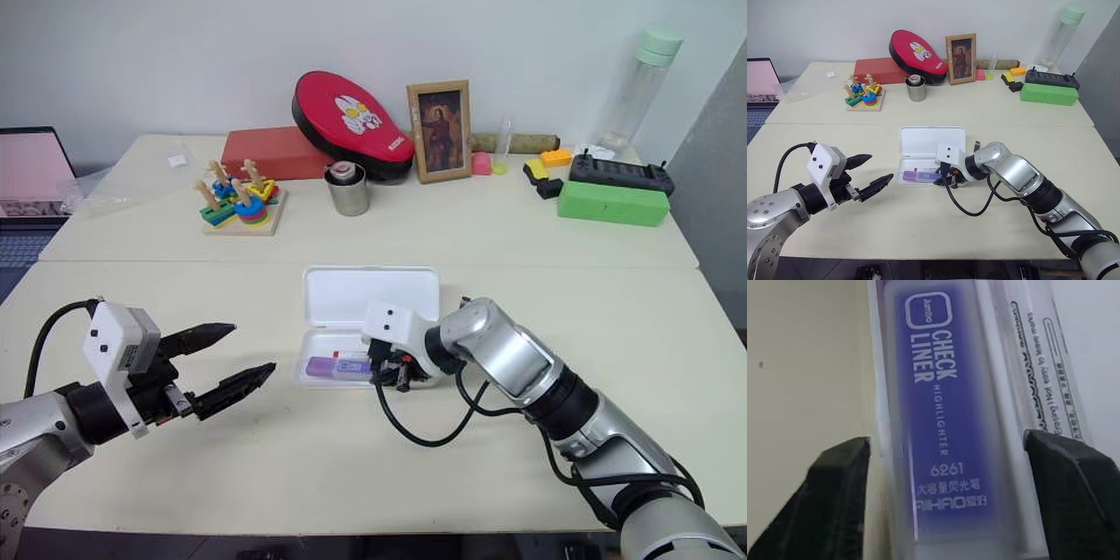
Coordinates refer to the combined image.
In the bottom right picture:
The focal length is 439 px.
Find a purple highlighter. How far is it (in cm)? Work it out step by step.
Location: (935, 432)
Opposite edges: (889, 393), (990, 374)
Size in the image = sqrt((990 - 889)^2 + (393 - 374)^2) = 103 px
True size ≈ 2.6 cm
Depth = focal length * true size / size in the image = 439 * 2.6 / 103 = 11.1 cm
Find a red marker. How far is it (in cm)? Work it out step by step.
Location: (1041, 382)
Opposite edges: (1020, 347), (1063, 336)
Size in the image = sqrt((1063 - 1020)^2 + (347 - 336)^2) = 44 px
True size ≈ 1.2 cm
Depth = focal length * true size / size in the image = 439 * 1.2 / 44 = 12.0 cm
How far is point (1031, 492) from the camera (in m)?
0.104
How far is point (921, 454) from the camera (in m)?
0.100
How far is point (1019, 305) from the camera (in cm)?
12.7
